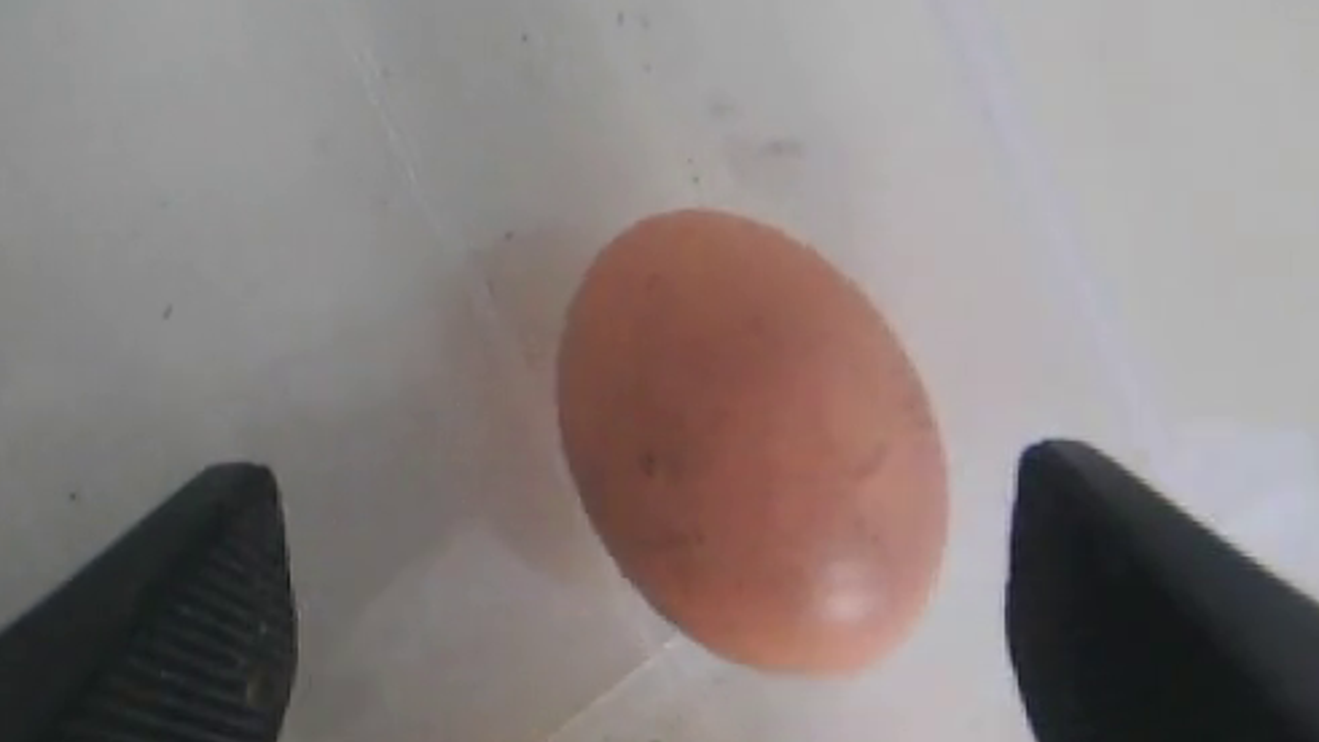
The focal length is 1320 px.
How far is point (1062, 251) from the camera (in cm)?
24.1
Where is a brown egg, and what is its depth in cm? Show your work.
Location: (750, 436)
Endpoints: (616, 240), (887, 648)
Size in pixels = √((887 − 616)² + (648 − 240)²) = 490 px
Real size ≈ 5.7 cm
Depth = focal length × real size / size in pixels = 1320 × 5.7 / 490 = 15.4 cm
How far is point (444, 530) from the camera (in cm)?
17.9
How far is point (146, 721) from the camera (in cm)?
8.9
